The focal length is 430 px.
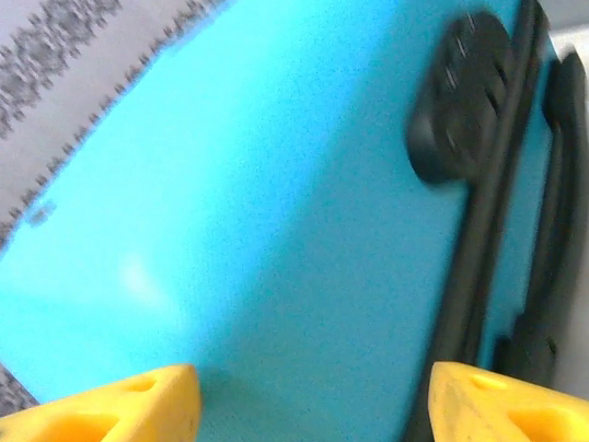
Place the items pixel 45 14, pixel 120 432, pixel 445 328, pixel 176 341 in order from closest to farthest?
1. pixel 120 432
2. pixel 176 341
3. pixel 445 328
4. pixel 45 14

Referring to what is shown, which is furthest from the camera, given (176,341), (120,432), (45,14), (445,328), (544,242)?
(45,14)

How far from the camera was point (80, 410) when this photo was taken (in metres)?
0.072

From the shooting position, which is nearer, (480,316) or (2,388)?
(480,316)

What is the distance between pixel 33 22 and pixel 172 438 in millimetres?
702

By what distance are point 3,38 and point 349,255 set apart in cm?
67.6

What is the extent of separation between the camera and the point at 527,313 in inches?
6.73

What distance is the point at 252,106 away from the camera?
0.444 ft

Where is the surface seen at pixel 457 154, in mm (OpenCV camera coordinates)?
(55, -22, 143)

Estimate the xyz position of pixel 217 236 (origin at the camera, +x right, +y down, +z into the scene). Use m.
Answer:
(-0.020, 0.004, 0.113)

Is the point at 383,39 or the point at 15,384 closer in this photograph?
the point at 383,39

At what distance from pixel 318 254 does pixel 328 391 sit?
0.037 metres

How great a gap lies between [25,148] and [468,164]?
2.178 ft

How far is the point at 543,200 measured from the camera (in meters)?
0.197

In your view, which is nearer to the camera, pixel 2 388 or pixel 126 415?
pixel 126 415

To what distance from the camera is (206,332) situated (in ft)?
0.339

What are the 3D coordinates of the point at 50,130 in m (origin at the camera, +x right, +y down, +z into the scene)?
(-0.356, -0.132, 0.639)

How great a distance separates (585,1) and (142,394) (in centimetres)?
42.2

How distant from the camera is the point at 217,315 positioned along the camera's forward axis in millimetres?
105

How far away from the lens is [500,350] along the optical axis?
0.163m

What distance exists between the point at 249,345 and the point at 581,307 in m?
0.204

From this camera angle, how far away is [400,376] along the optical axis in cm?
13.1

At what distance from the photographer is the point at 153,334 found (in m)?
0.106
